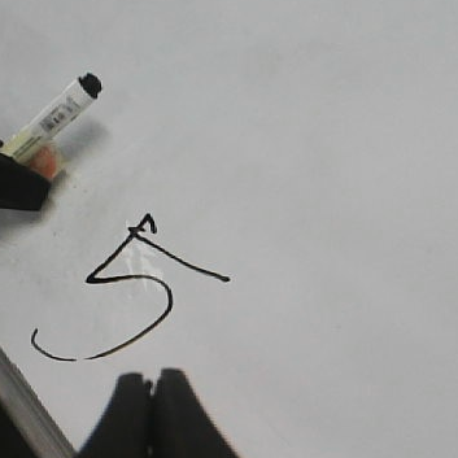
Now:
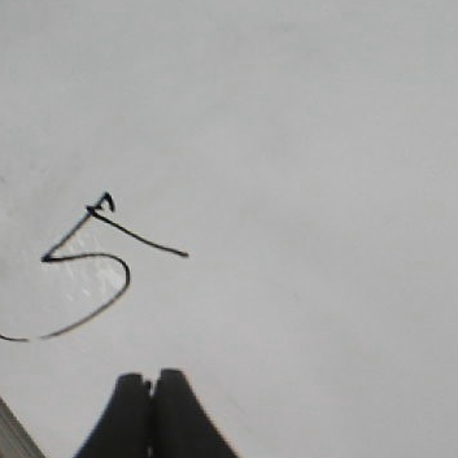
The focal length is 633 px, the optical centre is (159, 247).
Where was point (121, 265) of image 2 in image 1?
[163, 287]
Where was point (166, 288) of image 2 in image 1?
[208, 311]
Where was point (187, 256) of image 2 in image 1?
[228, 280]
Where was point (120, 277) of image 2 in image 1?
[162, 299]
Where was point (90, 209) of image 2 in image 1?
[132, 230]
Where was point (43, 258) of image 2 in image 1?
[87, 279]
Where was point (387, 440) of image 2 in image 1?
out of view
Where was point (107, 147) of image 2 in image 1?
[148, 169]
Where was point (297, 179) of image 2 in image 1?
[339, 205]
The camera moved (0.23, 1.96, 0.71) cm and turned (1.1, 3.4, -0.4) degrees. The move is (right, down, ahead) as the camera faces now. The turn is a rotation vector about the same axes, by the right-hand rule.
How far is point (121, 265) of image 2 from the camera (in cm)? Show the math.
Same point in image 1: (163, 287)
Lens distortion: small
Corrected for the turn = (163, 287) rotated by (-1.1, -3.4, 0.4) degrees = (125, 299)
Parallax in y = 299 - 265 = 34 px
Pixels from centre = 299 - 247 = 52 px
Depth = (focal length * move down - pixels from centre * move ahead) / parallax = (633 * 1.96 - 52 * 0.71) / 34 = (1240.68 - 36.92) / 34 = 1203.76 / 34 = 35.4 cm
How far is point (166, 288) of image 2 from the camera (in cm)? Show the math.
Same point in image 1: (208, 311)
Lens distortion: small
Corrected for the turn = (208, 311) rotated by (-1.1, -3.4, 0.4) degrees = (170, 323)
Parallax in y = 323 - 288 = 35 px
Pixels from centre = 323 - 247 = 76 px
Depth = (focal length * move down - pixels from centre * move ahead) / parallax = (633 * 1.96 - 76 * 0.71) / 35 = (1240.68 - 53.96) / 35 = 1186.72 / 35 = 33.9 cm
